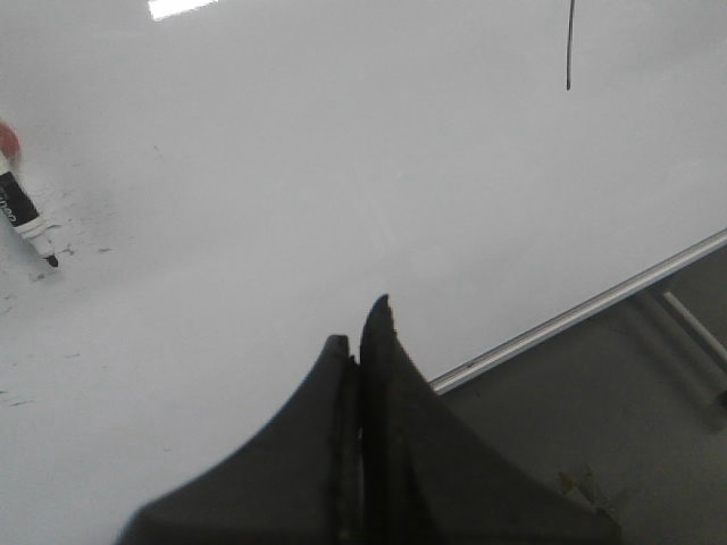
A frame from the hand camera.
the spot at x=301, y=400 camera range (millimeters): 95
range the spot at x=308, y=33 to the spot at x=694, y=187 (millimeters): 383
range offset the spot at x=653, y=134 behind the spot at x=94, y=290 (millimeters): 123
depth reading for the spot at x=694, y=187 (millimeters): 513
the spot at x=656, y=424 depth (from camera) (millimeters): 1171
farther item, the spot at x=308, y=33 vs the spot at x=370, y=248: spot at x=370, y=248
